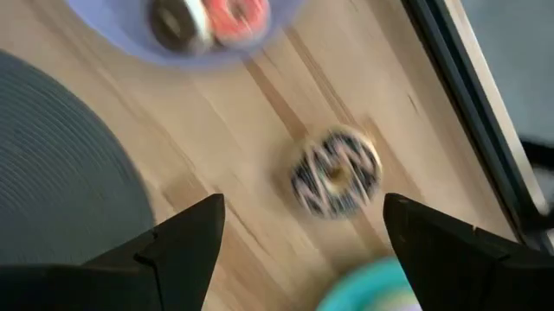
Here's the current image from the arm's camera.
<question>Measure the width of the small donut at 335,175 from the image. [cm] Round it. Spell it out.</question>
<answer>Eight centimetres</answer>
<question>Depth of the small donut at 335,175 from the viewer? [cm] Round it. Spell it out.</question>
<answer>Twenty-four centimetres</answer>
